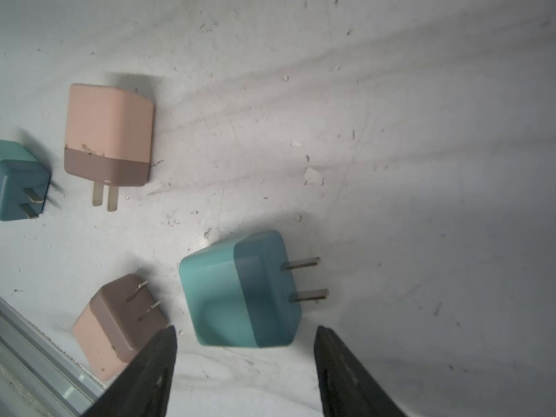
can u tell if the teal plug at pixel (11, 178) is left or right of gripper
left

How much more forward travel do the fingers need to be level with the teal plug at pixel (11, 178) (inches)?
3.4

